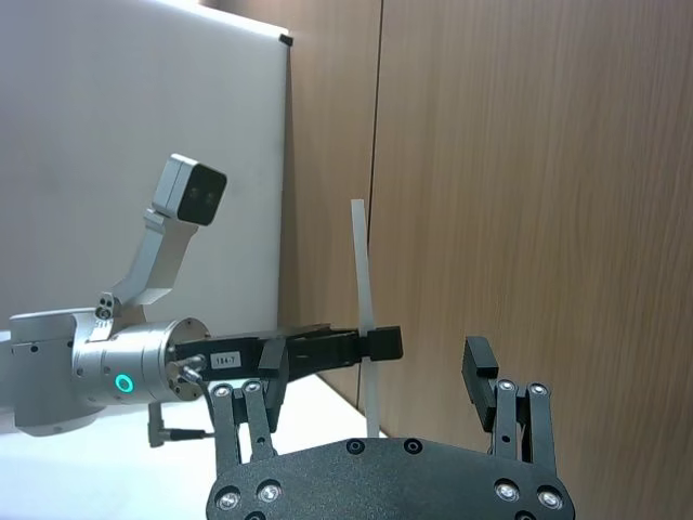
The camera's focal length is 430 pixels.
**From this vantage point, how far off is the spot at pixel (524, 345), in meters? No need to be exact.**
0.42 meters

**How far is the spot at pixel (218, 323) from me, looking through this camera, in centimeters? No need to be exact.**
95 centimeters

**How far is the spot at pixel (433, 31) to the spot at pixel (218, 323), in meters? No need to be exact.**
0.72 meters

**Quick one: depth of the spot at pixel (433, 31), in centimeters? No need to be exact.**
52 centimeters

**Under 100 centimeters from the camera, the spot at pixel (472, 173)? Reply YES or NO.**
YES

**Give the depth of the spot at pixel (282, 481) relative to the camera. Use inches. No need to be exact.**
4 inches

